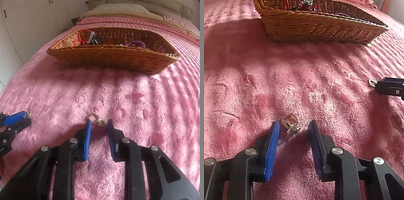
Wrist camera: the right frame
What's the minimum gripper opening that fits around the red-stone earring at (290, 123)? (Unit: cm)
Approximately 1.4 cm.
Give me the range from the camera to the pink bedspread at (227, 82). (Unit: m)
Approximately 0.148 m.
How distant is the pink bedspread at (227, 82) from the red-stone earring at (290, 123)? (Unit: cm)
Approximately 8.7 cm.
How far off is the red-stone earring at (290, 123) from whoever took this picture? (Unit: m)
Approximately 0.126 m.
